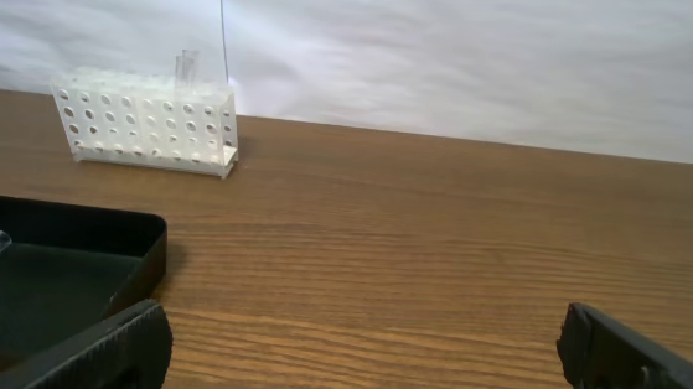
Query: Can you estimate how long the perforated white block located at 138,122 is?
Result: Maybe 188 mm.
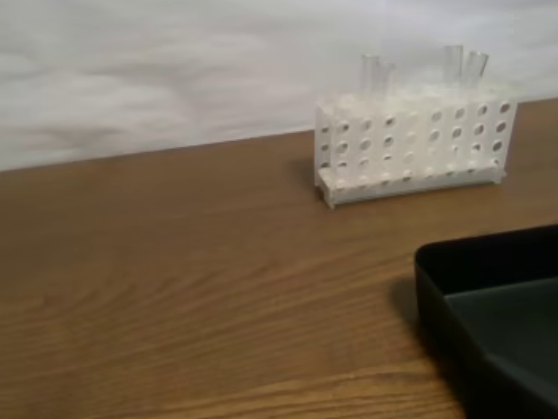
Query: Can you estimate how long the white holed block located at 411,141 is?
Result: Maybe 187 mm.
